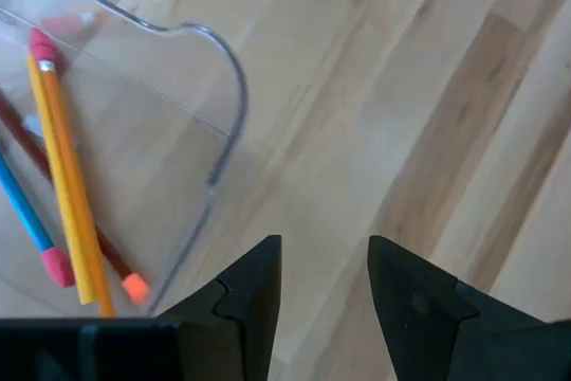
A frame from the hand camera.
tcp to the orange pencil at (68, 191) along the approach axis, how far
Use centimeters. 9.2
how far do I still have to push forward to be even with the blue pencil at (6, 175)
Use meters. 0.103
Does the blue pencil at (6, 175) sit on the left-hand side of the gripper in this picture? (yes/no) Yes.
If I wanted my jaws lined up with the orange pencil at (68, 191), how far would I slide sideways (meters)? 0.147 to the left
